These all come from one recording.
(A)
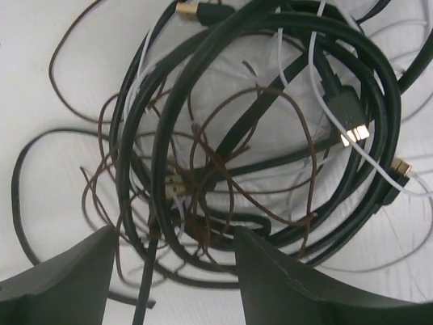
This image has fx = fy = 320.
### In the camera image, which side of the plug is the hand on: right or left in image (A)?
left

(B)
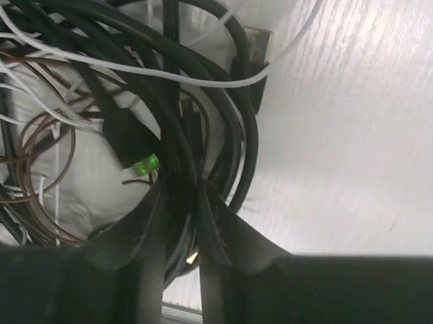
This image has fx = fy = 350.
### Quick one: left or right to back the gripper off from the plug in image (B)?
right

